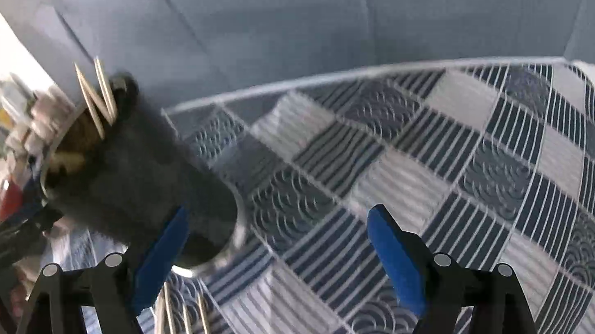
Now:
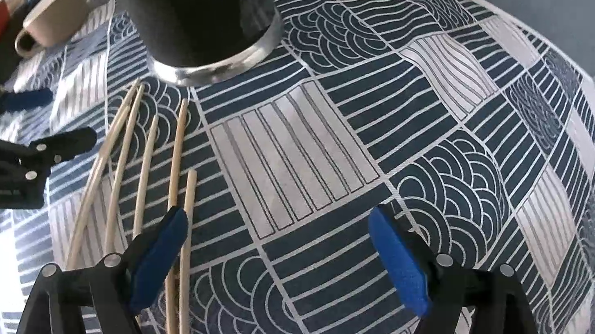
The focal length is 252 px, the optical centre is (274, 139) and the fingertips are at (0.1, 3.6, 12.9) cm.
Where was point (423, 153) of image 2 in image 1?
[371, 295]
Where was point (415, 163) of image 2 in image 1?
[366, 304]
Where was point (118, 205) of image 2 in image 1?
out of view
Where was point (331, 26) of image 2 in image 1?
[284, 198]
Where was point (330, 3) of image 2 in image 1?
[280, 169]
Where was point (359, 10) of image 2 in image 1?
[306, 163]
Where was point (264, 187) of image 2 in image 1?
out of view
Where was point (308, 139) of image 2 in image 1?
[285, 310]
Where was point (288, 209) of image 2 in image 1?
out of view
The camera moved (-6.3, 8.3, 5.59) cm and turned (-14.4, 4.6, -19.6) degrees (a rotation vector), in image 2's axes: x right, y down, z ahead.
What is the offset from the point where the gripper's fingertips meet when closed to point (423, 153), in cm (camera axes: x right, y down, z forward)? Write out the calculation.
Same point in image 1: (371, 295)
Lens distortion: too large to triangulate
Depth ~ 12.7 cm
Right of the camera ~ 8.6 cm
Down from the camera ~ 0.8 cm
Offset = (right, down, depth) - fingertips = (8.6, 0.8, 12.7) - (0.1, 3.6, 12.9) = (8.5, -2.8, -0.2) cm
Between the fingers? no
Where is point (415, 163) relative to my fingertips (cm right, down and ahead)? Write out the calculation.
Same point in image 1: (366, 304)
Lens distortion: too large to triangulate
Depth ~ 12.5 cm
Right of the camera ~ 7.9 cm
Down from the camera ~ 1.4 cm
Offset = (right, down, depth) - fingertips = (7.9, 1.4, 12.5) - (0.1, 3.6, 12.9) = (7.8, -2.2, -0.4) cm
Between the fingers? no
